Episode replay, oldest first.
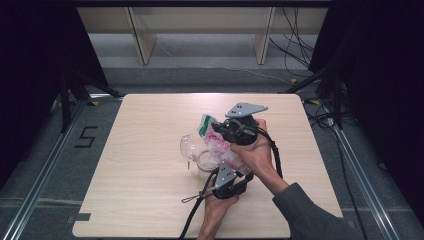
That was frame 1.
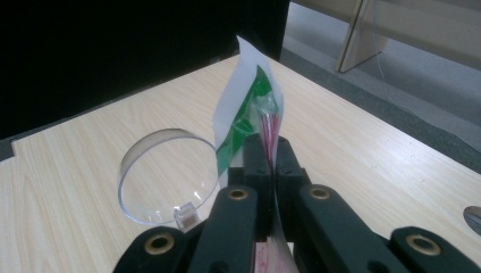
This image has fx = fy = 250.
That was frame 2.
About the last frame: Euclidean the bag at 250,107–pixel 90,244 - 11 inches
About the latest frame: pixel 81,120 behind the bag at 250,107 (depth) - 13 inches
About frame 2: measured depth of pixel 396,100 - 62 inches
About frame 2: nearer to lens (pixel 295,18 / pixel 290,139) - pixel 290,139
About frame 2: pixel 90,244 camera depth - 12 inches
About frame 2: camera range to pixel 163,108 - 19 inches
